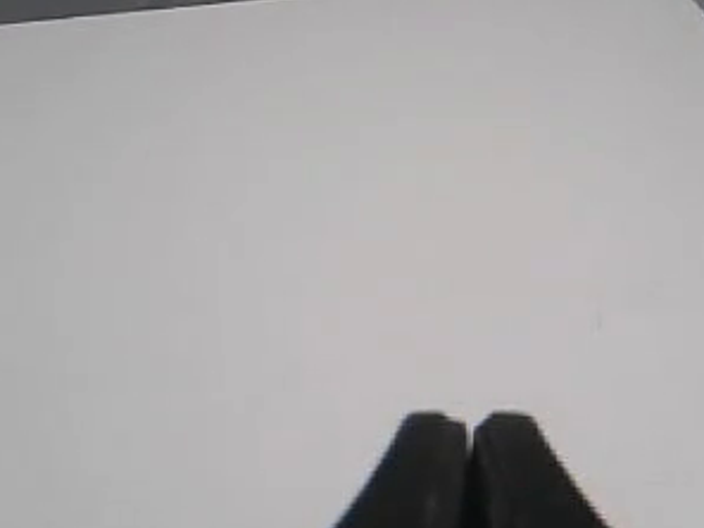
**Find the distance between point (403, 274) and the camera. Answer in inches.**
18.1 in.

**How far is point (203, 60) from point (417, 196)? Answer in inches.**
7.5 in.

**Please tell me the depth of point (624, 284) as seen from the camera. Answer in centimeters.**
44.2 cm.

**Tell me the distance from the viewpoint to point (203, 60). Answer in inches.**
25.2 in.

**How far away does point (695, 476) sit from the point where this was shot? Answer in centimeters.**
35.7 cm.

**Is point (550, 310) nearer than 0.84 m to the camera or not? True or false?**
True.

